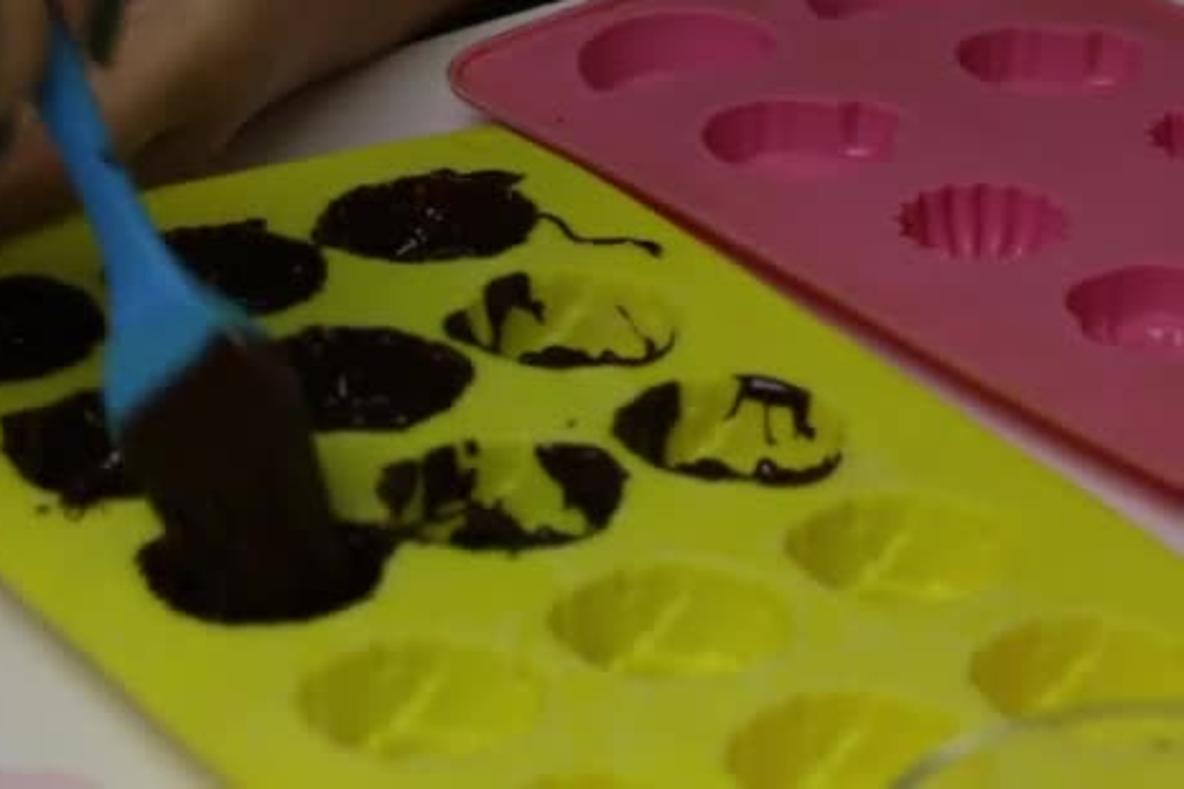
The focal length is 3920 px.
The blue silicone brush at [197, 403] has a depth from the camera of 64.7cm.
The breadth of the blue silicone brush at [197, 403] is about 3.1cm.
